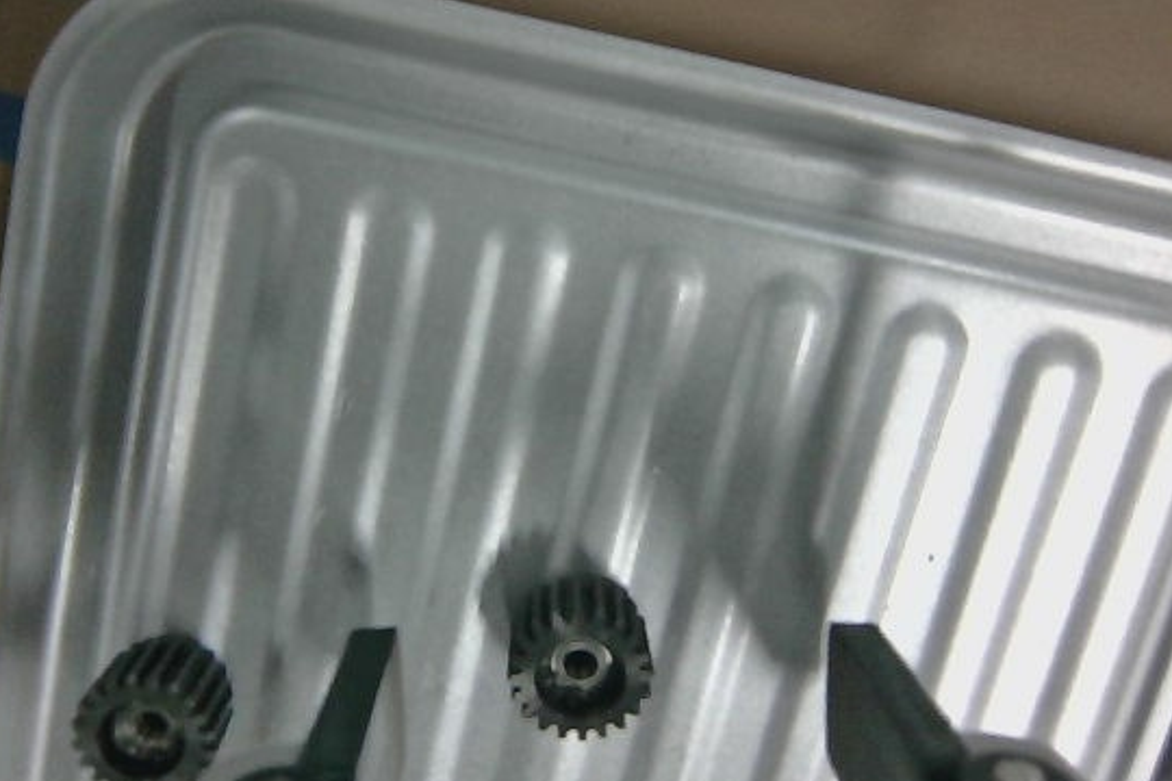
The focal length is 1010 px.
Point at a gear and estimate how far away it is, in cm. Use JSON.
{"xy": [578, 651], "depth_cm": 15.1}
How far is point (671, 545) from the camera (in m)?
0.156
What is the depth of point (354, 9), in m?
0.134
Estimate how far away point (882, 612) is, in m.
0.156
